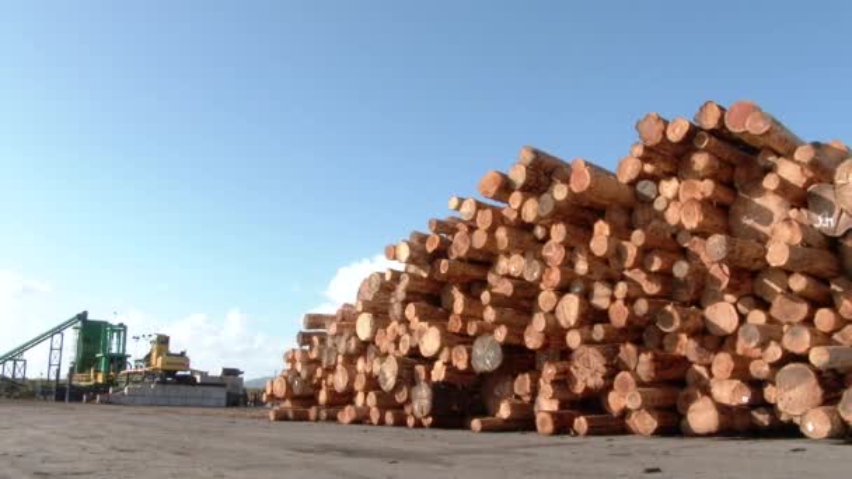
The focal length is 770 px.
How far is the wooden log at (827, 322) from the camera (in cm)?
749.6
